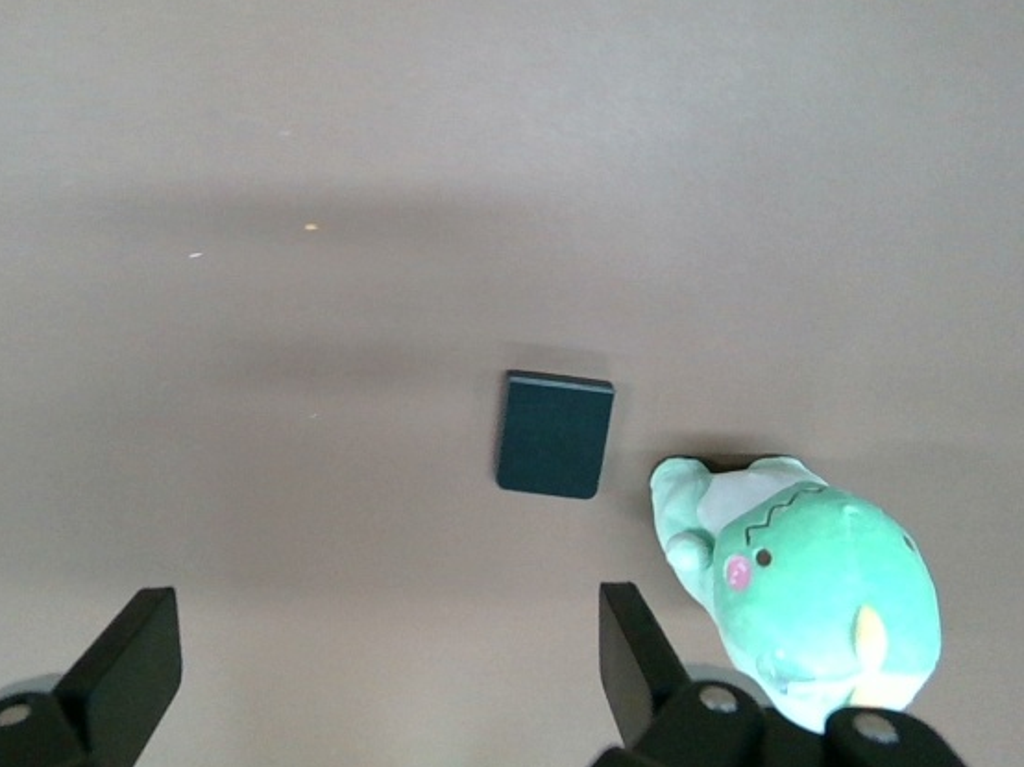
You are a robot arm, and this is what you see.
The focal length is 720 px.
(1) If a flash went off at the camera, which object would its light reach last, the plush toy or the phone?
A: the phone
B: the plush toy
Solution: A
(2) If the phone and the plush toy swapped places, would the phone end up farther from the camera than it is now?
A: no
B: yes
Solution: A
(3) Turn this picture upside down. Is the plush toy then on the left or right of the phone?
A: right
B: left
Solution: B
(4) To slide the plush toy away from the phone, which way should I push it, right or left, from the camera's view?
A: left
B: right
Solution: B
